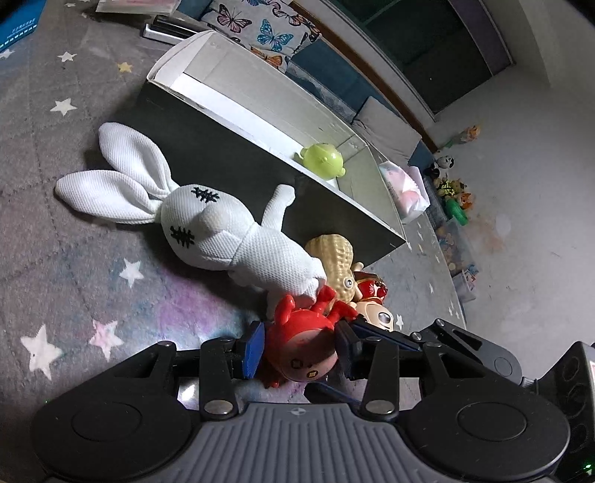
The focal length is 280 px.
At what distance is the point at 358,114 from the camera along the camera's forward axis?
184.7 cm

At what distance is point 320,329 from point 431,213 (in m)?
2.304

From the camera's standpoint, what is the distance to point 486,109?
6.830ft

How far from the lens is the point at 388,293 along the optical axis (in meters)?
0.358

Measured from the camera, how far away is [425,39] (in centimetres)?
187.7

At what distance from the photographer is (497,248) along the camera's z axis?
181.5cm

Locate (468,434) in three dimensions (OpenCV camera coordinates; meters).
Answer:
(0.038, 0.040, 0.045)

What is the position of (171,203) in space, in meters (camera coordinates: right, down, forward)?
(-0.077, -0.035, 0.151)

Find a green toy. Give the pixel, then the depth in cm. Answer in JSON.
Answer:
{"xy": [321, 160], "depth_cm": 31.3}

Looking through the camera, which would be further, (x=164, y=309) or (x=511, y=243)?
(x=511, y=243)

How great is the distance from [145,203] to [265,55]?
1513mm

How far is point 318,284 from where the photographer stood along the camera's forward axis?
179mm

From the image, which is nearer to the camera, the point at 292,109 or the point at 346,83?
the point at 292,109

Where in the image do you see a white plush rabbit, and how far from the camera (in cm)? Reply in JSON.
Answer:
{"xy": [222, 222], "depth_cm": 14.5}

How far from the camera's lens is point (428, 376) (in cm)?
7.5

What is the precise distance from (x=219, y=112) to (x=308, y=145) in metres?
0.144

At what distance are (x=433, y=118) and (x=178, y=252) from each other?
130.63 inches

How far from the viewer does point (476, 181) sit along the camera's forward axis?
2.068 metres

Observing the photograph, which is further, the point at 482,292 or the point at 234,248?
the point at 482,292

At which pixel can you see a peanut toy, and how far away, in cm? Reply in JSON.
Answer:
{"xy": [336, 268], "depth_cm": 22.6}

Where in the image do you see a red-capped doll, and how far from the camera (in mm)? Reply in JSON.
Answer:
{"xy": [372, 297], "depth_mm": 242}

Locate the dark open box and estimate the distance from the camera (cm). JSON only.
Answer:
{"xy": [231, 156], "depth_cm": 17.2}

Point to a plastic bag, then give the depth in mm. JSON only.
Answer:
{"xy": [403, 185], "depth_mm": 489}
